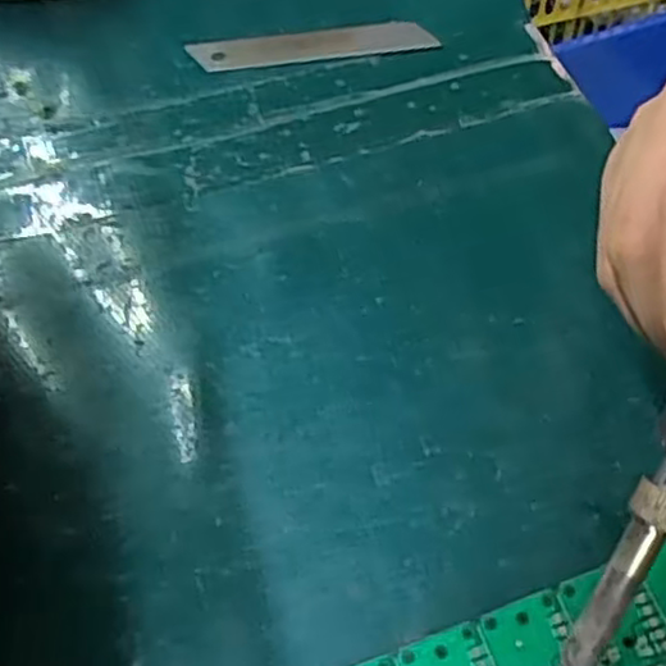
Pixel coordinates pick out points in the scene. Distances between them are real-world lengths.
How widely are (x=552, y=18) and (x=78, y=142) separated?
0.890 metres

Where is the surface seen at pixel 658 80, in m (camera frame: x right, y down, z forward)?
(0.433, -0.337, 1.086)

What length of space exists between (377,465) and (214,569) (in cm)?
5.3

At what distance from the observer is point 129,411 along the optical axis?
0.263 metres

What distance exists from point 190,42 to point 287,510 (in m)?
0.200

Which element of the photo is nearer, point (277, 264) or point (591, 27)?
point (277, 264)

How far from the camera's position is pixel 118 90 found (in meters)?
0.338

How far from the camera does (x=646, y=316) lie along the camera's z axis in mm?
196

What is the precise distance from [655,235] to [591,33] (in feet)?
3.247

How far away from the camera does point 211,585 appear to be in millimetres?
233

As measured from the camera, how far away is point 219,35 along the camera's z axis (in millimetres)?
346

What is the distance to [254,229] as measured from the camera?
294 mm

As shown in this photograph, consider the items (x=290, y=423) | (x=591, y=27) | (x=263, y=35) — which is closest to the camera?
(x=290, y=423)

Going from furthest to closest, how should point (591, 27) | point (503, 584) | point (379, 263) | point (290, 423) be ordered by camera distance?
1. point (591, 27)
2. point (379, 263)
3. point (290, 423)
4. point (503, 584)

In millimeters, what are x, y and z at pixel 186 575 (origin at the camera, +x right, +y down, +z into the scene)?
(-39, 65, 235)

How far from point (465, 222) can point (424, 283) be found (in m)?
0.031

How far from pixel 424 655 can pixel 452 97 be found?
204 millimetres

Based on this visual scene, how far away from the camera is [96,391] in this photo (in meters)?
0.266

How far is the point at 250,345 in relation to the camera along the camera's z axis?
0.892 ft

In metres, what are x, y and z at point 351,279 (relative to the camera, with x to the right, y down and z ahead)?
(0.006, -0.018, 0.282)

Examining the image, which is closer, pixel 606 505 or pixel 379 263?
pixel 606 505

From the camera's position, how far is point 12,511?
0.248m
